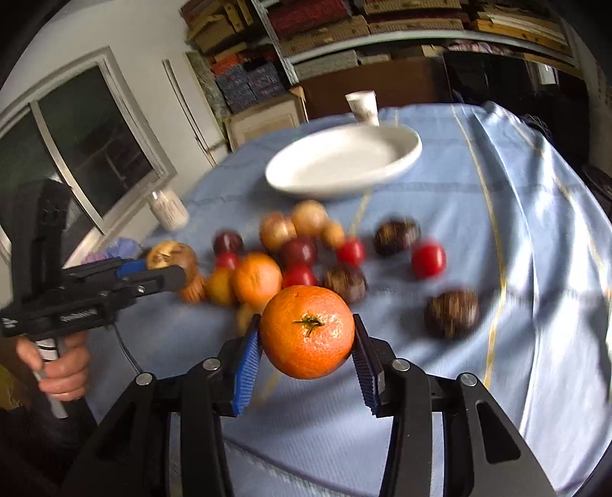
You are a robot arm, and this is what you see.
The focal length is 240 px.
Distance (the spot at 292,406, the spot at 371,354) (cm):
9
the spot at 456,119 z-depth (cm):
40
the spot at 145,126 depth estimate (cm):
105
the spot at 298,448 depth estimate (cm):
11
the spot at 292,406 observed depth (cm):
14
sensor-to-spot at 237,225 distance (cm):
36
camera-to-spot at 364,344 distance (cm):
9
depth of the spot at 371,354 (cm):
8
